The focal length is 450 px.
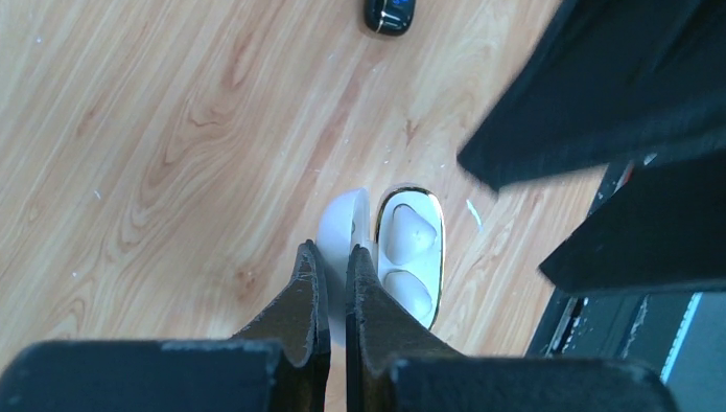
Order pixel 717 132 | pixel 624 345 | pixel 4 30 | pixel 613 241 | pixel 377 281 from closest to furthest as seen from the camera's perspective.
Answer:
1. pixel 717 132
2. pixel 377 281
3. pixel 613 241
4. pixel 4 30
5. pixel 624 345

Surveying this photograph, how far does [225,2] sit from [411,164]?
0.693ft

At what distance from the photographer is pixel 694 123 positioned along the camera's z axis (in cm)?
7.2

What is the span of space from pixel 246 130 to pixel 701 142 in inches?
13.48

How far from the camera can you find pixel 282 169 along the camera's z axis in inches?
15.12

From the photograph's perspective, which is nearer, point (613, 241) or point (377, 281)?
point (377, 281)

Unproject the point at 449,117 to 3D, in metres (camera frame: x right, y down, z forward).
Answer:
(0.080, -0.082, 0.423)

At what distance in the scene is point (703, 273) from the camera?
0.117 metres

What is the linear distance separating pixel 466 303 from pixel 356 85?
0.741ft

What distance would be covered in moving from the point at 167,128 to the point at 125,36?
0.079m

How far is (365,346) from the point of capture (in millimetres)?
73

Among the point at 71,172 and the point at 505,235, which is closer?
the point at 71,172

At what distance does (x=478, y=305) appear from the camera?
43.4 cm

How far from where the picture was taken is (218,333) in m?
0.372

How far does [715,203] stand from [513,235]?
1.065 ft

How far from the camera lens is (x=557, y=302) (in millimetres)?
459

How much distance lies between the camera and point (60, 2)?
33.7cm

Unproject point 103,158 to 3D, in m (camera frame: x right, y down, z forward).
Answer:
(-0.205, -0.038, 0.347)

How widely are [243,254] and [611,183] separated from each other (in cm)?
37.3

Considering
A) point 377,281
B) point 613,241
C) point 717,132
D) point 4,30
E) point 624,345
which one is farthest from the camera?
point 624,345

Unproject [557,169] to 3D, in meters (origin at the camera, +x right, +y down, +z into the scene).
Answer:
(0.036, -0.007, 0.086)

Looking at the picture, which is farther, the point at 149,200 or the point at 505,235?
the point at 505,235

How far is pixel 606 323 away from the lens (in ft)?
1.543
